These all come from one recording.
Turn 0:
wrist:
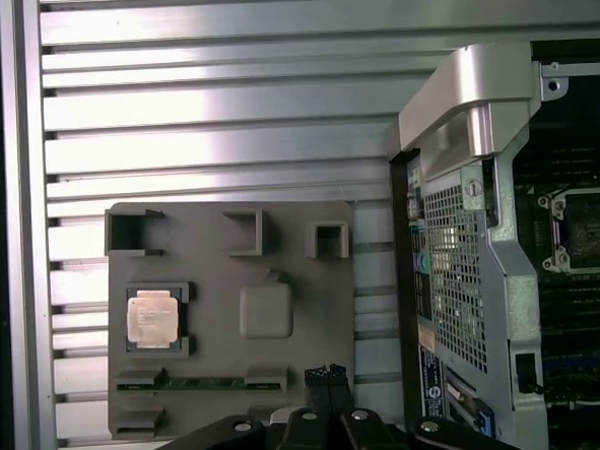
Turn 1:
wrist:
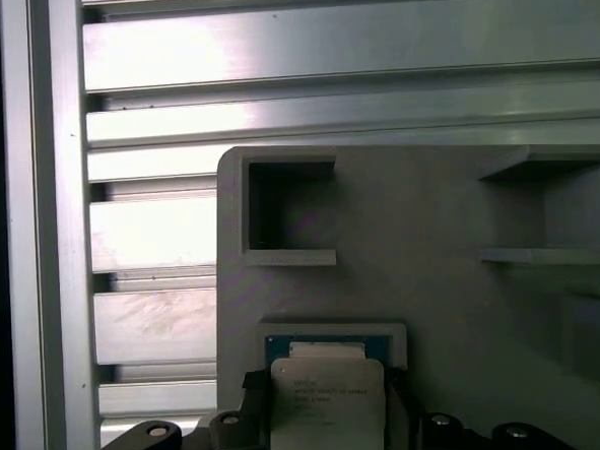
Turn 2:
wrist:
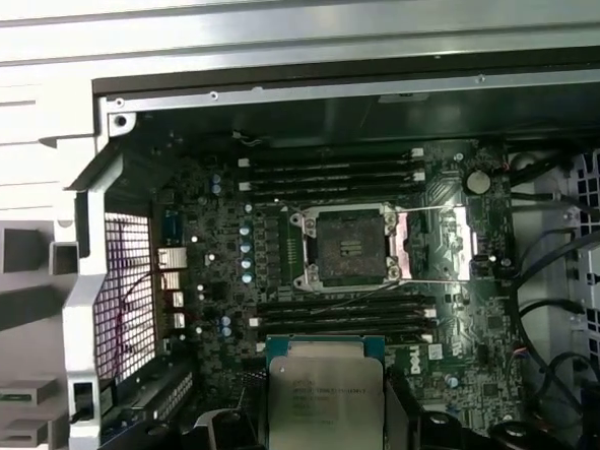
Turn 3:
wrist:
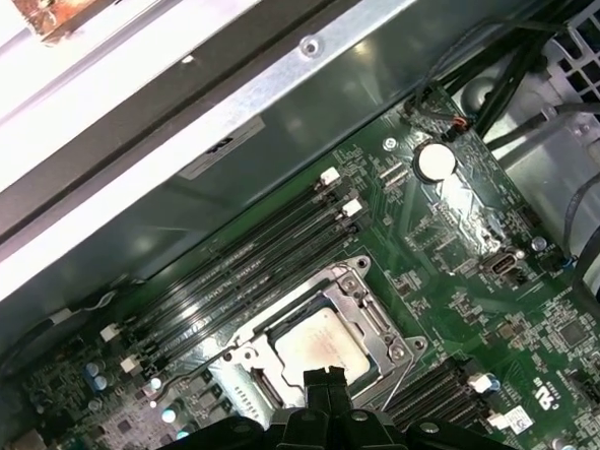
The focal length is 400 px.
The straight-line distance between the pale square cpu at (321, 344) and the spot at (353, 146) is 112 mm.
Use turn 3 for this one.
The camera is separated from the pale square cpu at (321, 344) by 221 mm.
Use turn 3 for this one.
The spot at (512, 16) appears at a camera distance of 218 mm.
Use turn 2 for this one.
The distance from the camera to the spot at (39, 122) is 212 mm.
